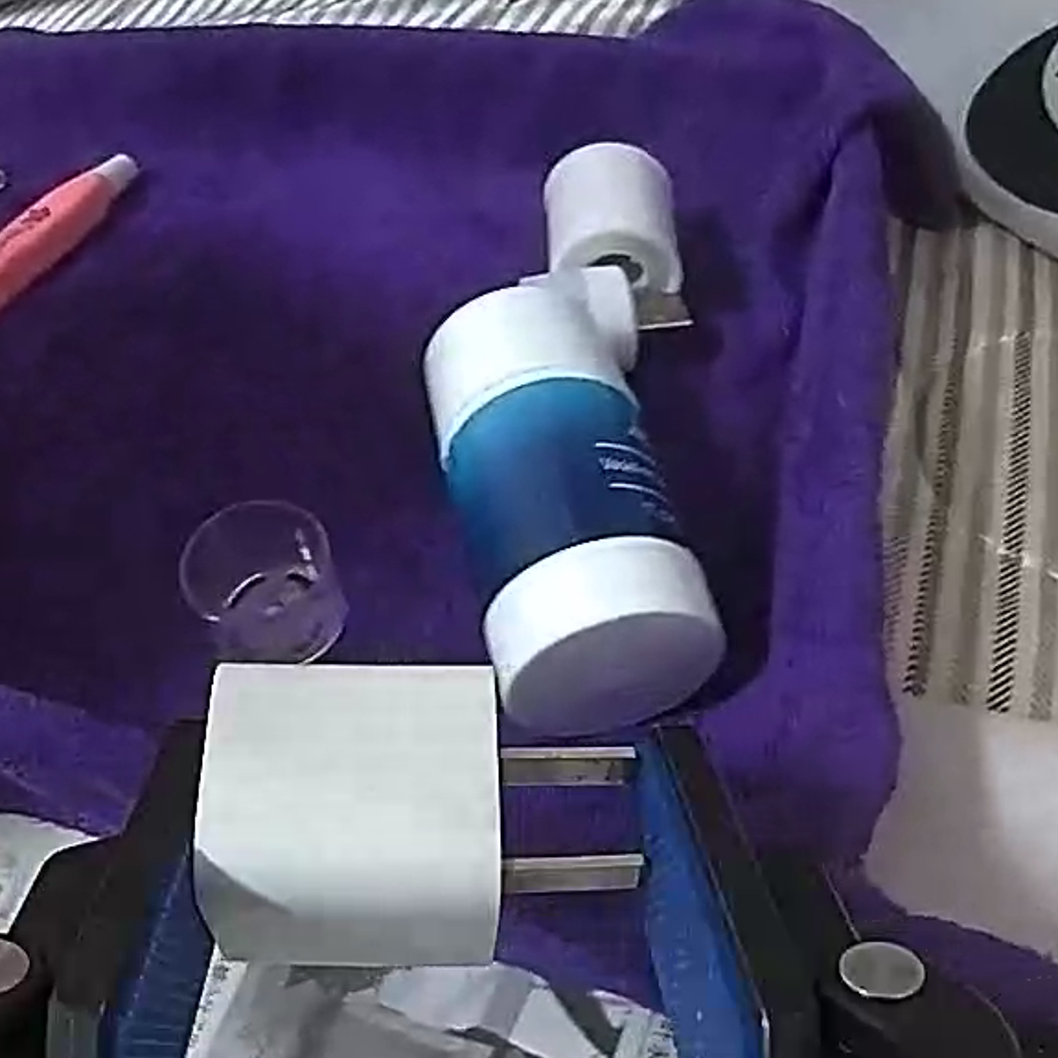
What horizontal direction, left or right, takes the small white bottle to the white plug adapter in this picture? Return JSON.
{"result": "left"}
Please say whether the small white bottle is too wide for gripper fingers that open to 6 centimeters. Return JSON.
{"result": false}
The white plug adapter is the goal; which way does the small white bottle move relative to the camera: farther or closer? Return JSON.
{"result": "closer"}
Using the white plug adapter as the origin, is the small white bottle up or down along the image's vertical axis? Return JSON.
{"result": "up"}
